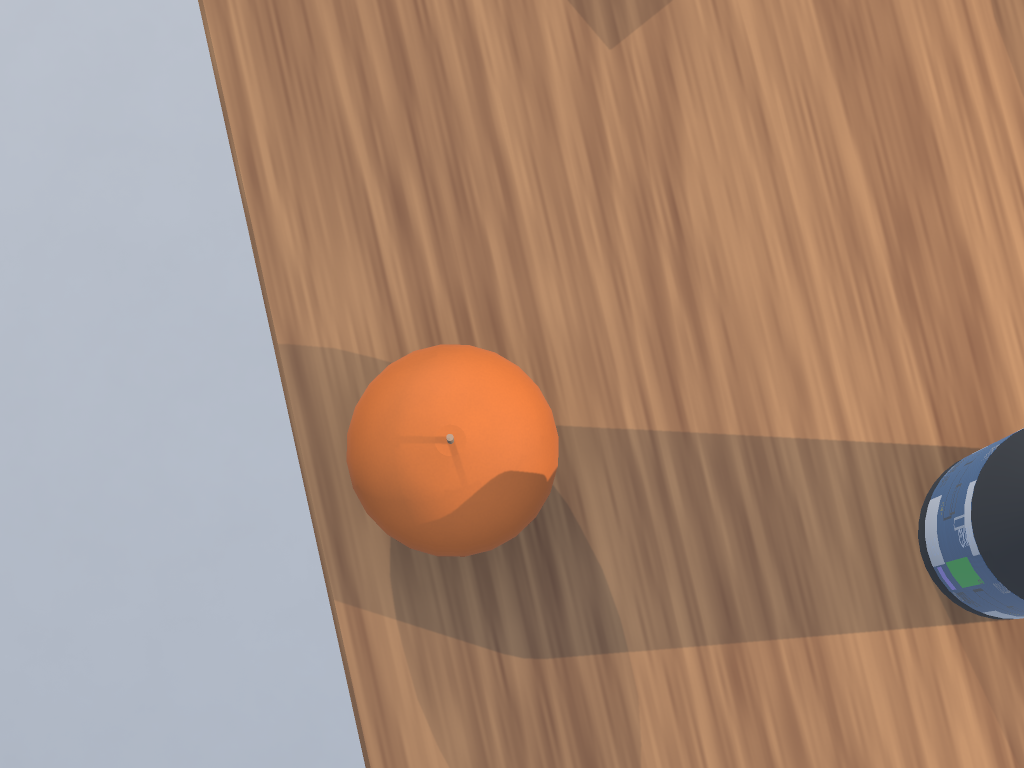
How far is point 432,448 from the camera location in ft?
2.672

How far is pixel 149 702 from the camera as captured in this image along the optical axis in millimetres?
1804

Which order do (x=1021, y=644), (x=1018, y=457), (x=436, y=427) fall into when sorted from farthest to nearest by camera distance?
1. (x=1021, y=644)
2. (x=436, y=427)
3. (x=1018, y=457)

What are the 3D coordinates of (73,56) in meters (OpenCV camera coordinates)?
(-0.353, -0.263, 1.869)

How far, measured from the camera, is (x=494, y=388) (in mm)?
823

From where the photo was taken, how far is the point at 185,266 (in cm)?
184.8

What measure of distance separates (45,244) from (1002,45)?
1098 millimetres

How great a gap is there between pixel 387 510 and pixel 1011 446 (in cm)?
21.9

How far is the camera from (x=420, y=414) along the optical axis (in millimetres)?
817

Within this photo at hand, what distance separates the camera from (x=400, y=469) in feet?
2.682

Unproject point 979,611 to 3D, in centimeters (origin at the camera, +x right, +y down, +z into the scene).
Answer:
(17.4, 8.4, 86.3)

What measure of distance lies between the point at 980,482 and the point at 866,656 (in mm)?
126

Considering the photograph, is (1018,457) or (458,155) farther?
(458,155)

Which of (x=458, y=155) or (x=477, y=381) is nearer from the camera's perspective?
(x=477, y=381)

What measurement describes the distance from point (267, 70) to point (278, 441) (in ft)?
3.099

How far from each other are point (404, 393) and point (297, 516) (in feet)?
3.323

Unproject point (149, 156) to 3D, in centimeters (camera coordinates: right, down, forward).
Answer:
(-29.0, -18.2, 185.9)

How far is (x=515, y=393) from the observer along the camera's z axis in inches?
32.58

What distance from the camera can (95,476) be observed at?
1826 mm

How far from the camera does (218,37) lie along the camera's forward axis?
0.906 metres

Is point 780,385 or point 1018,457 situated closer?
point 1018,457

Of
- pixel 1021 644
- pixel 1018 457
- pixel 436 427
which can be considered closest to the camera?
pixel 1018 457

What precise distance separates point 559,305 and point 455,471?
107 millimetres
